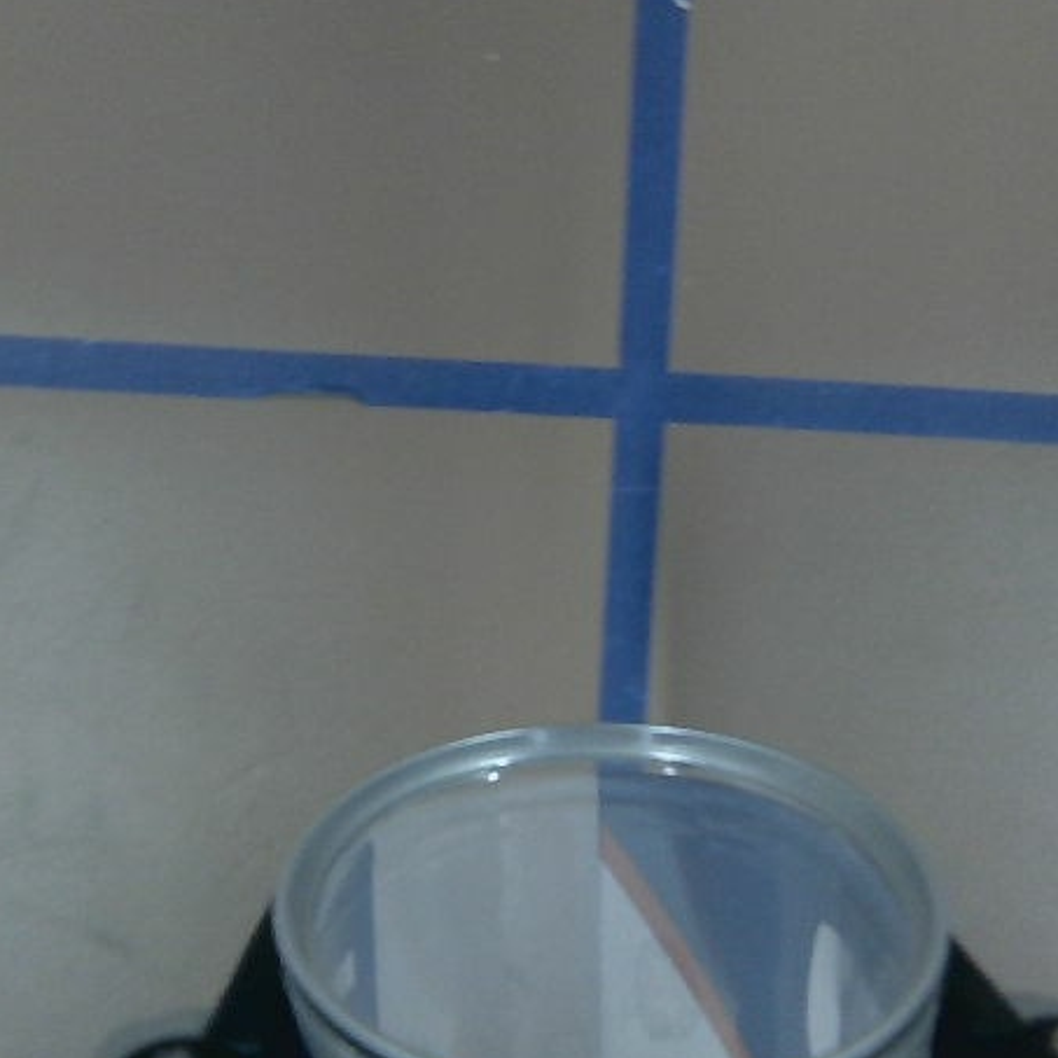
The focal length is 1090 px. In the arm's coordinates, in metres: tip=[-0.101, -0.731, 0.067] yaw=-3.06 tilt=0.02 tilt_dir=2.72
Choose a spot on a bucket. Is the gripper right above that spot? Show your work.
Bucket: pixel (512, 900)
Spot straight below the gripper: (574, 857)
Offset right in the picture ≈ -0.011 m
Offset up in the picture ≈ -0.006 m
Picture right, in the arm's axes = (cos(yaw), sin(yaw)) = (cos(-3.06), sin(-3.06)) = (-0.997, -0.082)
Picture up, in the arm's axes = (-sin(yaw), cos(yaw)) = (0.082, -0.997)
Move = offset right · picture right + offset up · picture up = -0.011 · (-0.997, -0.082) + (-0.006) · (0.082, -0.997) = (0.010, 0.007) m
Goal = tip + move = (-0.101, -0.731) + (0.010, 0.007) = (-0.091, -0.724) m
Length of the move = √(0.010² + 0.007²) = 0.012 m
Lined up (within 0.02 m)? 0.012 < 0.02, so yes
